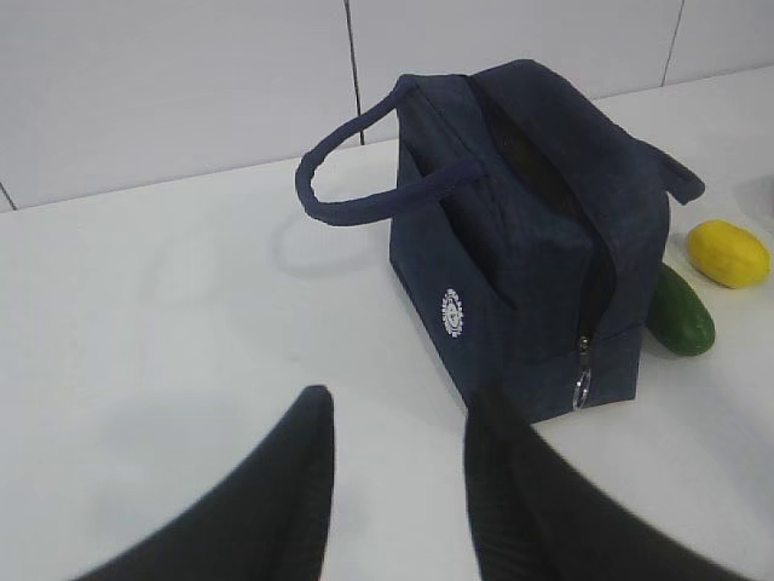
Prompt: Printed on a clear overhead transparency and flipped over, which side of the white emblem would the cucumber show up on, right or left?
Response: left

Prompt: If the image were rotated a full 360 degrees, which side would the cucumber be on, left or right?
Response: right

